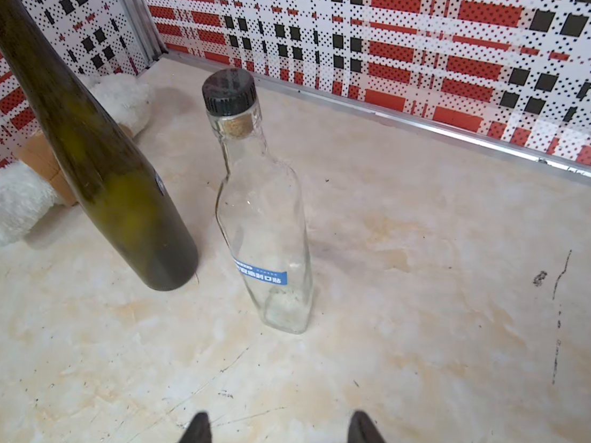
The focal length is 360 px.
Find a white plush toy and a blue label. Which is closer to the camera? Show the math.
White plush toy: pixel (17, 200), depth: about 47.7 cm
Blue label: pixel (262, 275), depth: about 29.2 cm
Compare the depths: 29.2 < 47.7
Answer: blue label
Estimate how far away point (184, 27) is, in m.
0.733
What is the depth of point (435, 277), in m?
0.401
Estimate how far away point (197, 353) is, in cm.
39.6
